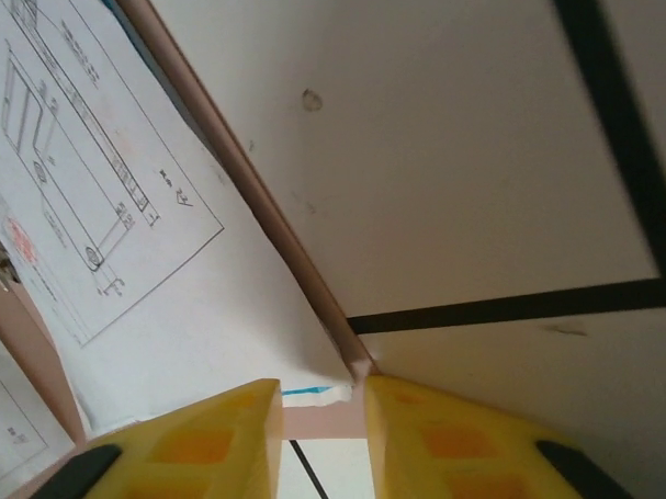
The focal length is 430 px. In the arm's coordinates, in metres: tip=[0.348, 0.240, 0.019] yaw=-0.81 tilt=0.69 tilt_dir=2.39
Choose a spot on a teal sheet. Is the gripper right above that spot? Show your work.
Teal sheet: at (306, 390)
Where the gripper would land: (339, 385)
Error right in the image ≈ -0.010 m
Error up in the image ≈ -0.008 m
Image right, in the arm's axes = (cos(yaw), sin(yaw)) = (cos(-0.81), sin(-0.81)) = (0.689, -0.724)
Image up, in the arm's axes = (-sin(yaw), cos(yaw)) = (0.724, 0.689)
Move = error right × image right + error up × image up = -0.010 × (0.689, -0.724) + (-0.008) × (0.724, 0.689) = (-0.013, 0.002) m
New position = tip + move = (0.348, 0.240) + (-0.013, 0.002) = (0.335, 0.242) m
Distance to move = √((-0.013)² + 0.002²) = 0.013 m
Lined up (within 0.02 m)? 0.013 < 0.02, so yes
